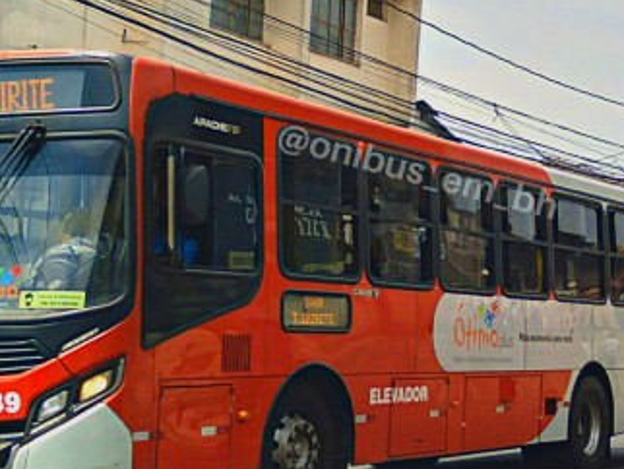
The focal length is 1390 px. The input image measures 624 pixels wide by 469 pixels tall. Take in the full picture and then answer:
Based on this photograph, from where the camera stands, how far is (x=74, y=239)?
8986 mm

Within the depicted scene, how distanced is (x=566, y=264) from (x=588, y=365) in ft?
4.16

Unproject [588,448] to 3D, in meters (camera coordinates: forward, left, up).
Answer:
(15.59, -3.05, -2.37)

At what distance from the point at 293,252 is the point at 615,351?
6673 millimetres

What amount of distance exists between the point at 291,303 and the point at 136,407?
1970 millimetres

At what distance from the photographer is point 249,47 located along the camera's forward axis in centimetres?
2898

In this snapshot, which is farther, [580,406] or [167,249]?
[580,406]

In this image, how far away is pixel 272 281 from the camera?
10459 mm

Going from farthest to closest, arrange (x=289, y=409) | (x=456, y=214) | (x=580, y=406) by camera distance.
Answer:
(x=580, y=406) > (x=456, y=214) > (x=289, y=409)

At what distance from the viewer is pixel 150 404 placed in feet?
30.1

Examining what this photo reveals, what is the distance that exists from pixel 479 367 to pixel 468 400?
0.38 meters

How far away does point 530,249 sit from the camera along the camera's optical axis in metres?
14.4

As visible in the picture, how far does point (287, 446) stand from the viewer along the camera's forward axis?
1065 cm

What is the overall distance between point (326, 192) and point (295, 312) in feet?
3.63

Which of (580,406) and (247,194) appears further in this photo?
(580,406)

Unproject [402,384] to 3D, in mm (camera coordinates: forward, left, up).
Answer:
(12051, -774, -1293)

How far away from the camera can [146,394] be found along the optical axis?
9.15 m

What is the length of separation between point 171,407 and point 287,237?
6.22 ft

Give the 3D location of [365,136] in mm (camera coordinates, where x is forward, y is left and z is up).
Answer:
(11813, -449, 827)

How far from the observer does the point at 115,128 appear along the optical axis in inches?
361

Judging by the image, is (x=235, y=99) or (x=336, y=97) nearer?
(x=235, y=99)

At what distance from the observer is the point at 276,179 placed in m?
10.6

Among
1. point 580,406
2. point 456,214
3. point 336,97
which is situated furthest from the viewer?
point 336,97
